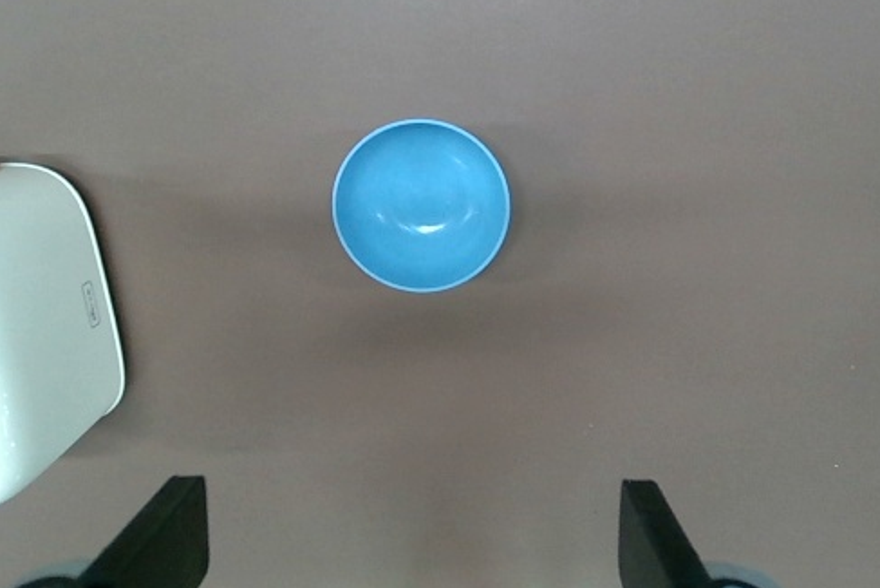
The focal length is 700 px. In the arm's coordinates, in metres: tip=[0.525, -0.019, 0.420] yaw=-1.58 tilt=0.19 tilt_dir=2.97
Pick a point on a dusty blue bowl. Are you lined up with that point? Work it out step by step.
Dusty blue bowl: at (420, 205)
Where the gripper would land: (462, 167)
Error right in the picture ≈ -0.036 m
Error up in the picture ≈ -0.032 m
Picture right, in the arm's axes = (cos(yaw), sin(yaw)) = (cos(-1.58), sin(-1.58)) = (-0.009, -1.000)
Picture up, in the arm's axes = (-sin(yaw), cos(yaw)) = (1.000, -0.009)
Move = error right · picture right + error up · picture up = -0.036 · (-0.009, -1.000) + (-0.032) · (1.000, -0.009) = (-0.032, 0.036) m
New position = tip + move = (0.525, -0.019) + (-0.032, 0.036) = (0.493, 0.017) m
Length of the move = √((-0.032)² + 0.036²) = 0.048 m
Lined up (within 0.02 m)? 0.048 ≥ 0.02, so no
